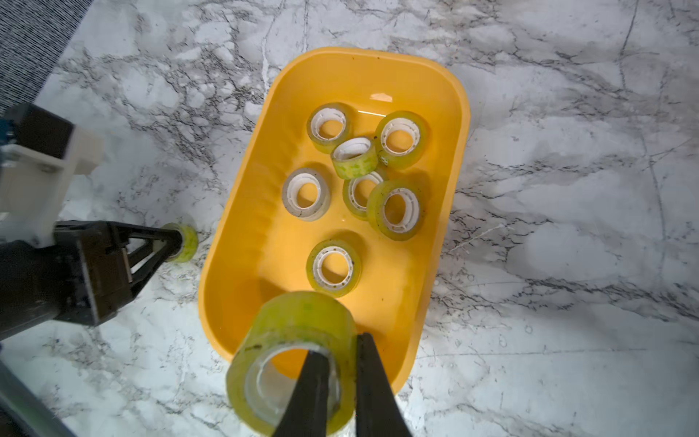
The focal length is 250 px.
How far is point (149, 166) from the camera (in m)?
0.311
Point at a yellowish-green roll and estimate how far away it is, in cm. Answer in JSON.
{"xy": [401, 120], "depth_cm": 23.2}
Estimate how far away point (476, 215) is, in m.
0.223
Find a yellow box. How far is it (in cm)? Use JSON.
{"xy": [263, 244], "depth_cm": 24.7}
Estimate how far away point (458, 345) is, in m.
0.205
